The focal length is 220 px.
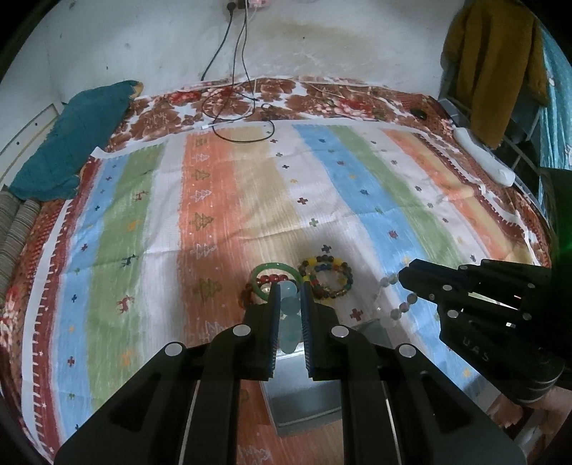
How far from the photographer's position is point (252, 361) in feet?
0.221

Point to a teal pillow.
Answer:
(68,143)

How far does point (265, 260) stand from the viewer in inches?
12.80

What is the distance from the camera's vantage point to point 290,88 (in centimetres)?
74.4

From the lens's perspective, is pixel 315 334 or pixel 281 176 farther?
pixel 281 176

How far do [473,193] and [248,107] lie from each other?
0.828 m

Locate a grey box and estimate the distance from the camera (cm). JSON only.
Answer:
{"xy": [303, 397], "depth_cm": 20.7}

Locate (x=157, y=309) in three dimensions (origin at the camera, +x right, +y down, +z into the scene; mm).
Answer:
(-182, 101, 249)

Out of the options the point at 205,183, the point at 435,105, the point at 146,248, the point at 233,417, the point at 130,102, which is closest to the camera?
the point at 233,417

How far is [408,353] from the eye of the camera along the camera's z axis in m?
0.061

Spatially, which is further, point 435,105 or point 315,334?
point 435,105

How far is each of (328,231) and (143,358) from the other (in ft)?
1.128

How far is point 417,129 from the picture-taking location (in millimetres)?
772

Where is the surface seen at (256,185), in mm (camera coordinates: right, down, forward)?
(-67, -101, 426)

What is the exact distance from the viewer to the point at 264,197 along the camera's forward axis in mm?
407

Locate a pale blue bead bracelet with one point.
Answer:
(289,304)

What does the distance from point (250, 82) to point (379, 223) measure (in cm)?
76.6

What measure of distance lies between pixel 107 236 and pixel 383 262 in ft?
1.652

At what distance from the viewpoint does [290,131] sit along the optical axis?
58.3cm

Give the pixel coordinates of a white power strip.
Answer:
[486,157]

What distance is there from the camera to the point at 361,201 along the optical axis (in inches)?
16.63
